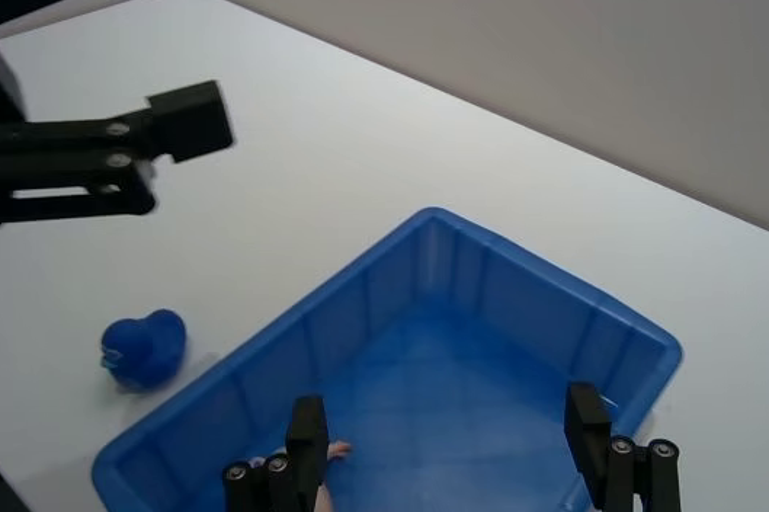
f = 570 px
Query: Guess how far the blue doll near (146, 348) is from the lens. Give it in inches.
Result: Around 13.3in.
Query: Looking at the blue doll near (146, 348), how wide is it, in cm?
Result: About 4.7cm.
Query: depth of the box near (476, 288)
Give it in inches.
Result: Estimated at 15.0in.
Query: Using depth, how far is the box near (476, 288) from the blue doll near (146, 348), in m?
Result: Approximately 0.206m.
